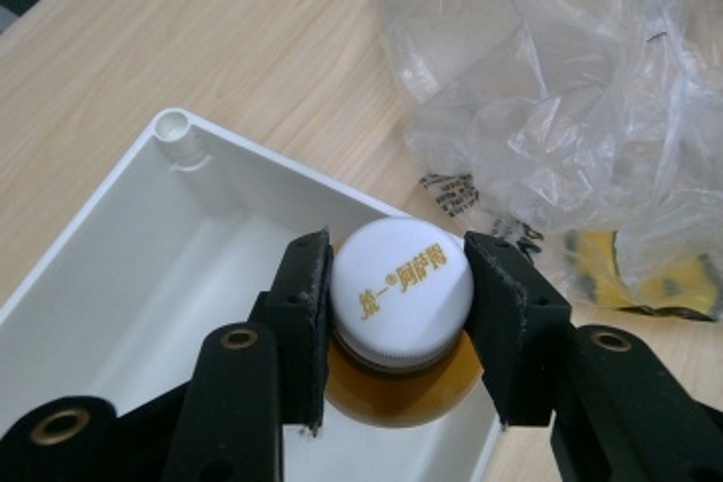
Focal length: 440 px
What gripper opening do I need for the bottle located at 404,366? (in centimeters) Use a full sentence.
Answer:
In reality, the bottle located at 404,366 is 2.6 centimeters wide.
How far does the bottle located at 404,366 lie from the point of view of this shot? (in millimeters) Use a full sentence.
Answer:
The bottle located at 404,366 appears at a camera distance of 93 millimeters.
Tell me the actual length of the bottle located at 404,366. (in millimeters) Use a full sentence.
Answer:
The maximum extent of the bottle located at 404,366 is roughly 49 millimeters.
